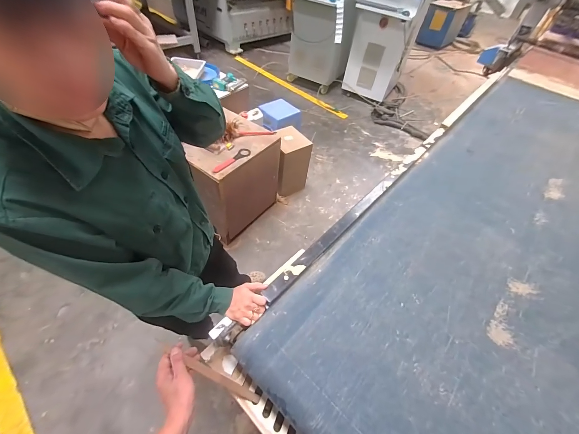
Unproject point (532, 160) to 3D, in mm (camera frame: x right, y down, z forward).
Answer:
(1185, -277, 1244)

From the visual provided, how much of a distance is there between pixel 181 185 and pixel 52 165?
23.9cm

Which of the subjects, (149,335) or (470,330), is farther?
(149,335)

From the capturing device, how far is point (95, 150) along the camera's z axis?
392 mm

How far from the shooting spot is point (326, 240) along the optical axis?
0.795 metres

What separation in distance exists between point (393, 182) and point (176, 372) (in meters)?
0.908

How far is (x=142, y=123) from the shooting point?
49.7 cm

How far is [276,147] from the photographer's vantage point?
158.6 centimetres

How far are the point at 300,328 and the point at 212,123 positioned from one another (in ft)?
1.752

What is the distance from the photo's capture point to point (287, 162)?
1.775m

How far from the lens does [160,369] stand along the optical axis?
1.723 ft

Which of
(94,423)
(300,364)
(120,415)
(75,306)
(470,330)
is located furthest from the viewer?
(75,306)

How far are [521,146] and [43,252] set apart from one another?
1.879m

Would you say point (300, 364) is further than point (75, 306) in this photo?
No

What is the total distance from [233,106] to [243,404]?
1.775 meters

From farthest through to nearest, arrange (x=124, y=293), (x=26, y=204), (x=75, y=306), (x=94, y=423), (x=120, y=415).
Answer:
1. (x=75, y=306)
2. (x=120, y=415)
3. (x=94, y=423)
4. (x=124, y=293)
5. (x=26, y=204)

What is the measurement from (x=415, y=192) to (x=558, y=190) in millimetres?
680

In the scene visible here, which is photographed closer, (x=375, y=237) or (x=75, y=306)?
(x=375, y=237)

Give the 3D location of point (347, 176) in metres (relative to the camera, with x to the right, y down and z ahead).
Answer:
(0.525, -0.367, 2.286)

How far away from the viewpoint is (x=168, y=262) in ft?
1.934

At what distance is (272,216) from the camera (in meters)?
1.912

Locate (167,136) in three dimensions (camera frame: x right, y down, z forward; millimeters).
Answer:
(-260, -173, 543)

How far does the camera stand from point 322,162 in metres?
2.328
